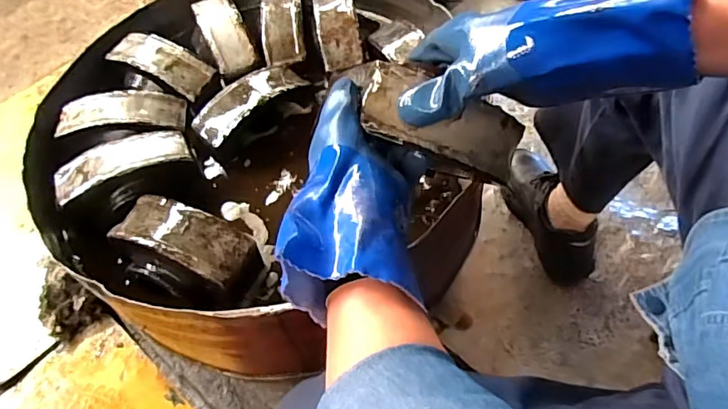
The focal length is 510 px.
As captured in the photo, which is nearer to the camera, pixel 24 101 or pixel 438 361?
pixel 438 361

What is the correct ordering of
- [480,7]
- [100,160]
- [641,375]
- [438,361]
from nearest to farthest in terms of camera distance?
[438,361] < [100,160] < [641,375] < [480,7]

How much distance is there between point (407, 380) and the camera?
10.52 inches

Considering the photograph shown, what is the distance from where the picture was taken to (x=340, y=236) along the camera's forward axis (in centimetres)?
34.3

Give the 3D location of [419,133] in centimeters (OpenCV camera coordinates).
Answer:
(4.5, -5.8, 41.6)

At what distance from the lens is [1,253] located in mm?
1028

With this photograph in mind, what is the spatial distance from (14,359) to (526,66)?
100.2 cm

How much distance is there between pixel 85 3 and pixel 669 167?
1.618 meters

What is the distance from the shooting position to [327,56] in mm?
695

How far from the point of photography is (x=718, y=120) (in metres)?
0.501

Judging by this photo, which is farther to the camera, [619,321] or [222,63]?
[619,321]

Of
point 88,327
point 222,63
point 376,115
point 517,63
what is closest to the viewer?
point 517,63

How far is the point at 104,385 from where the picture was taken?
884 millimetres

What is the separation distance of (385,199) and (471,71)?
117mm

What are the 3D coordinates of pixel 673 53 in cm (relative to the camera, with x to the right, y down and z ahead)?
(19.6, -9.5, 32.0)

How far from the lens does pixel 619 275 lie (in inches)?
34.64

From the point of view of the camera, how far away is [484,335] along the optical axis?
83.2 cm

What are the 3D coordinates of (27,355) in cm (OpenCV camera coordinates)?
(-60.9, 27.2, 91.3)

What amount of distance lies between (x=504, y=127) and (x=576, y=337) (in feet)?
1.724

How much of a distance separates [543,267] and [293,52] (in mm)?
558

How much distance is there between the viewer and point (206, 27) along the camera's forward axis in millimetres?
732

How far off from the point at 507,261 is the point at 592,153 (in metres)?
0.277

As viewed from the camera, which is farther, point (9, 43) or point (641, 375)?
point (9, 43)
